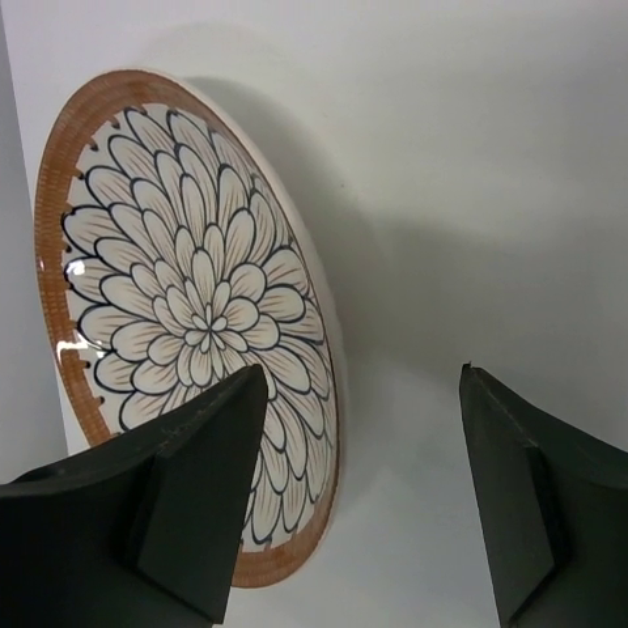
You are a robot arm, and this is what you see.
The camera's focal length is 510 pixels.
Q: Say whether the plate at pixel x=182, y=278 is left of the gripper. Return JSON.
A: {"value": true}
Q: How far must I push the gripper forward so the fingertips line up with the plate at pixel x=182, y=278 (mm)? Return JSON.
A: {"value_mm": 74}
